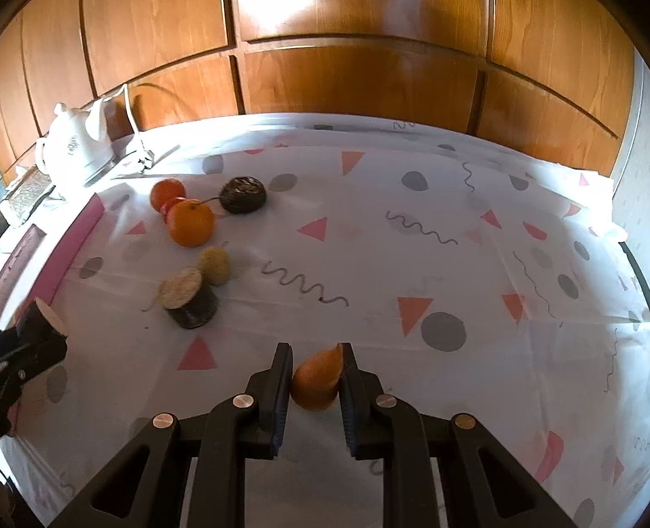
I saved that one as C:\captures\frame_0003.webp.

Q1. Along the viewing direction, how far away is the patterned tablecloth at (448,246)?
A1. Close to 20.2 centimeters.

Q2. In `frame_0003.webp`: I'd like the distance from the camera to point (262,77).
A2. The camera is 33.9 centimeters from point (262,77).

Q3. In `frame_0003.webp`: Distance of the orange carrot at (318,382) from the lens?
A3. That's 9.3 centimeters.

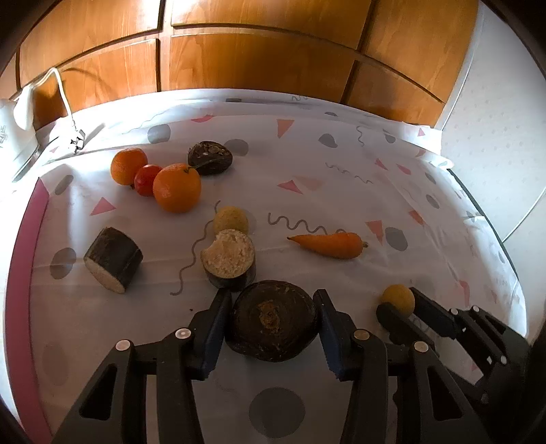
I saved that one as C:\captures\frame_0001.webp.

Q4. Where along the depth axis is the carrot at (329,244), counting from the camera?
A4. 15.3 centimeters from the camera.

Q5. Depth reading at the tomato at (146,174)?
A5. Roughly 14.7 centimeters from the viewpoint.

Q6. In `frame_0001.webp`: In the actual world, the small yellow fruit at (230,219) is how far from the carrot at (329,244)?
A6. I get 7.4 centimeters.

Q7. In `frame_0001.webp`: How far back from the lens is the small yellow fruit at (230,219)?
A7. 14.1 centimeters, roughly.

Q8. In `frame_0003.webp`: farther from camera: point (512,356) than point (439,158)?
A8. No.

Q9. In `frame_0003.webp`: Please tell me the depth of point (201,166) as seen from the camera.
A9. It's about 28.3 centimeters away.

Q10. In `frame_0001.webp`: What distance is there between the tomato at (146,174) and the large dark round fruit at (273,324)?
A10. It comes to 15.1 centimeters.

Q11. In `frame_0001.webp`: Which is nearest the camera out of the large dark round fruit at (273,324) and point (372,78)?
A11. Going with the large dark round fruit at (273,324).

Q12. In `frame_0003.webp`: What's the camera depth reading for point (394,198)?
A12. That's 24.4 centimeters.

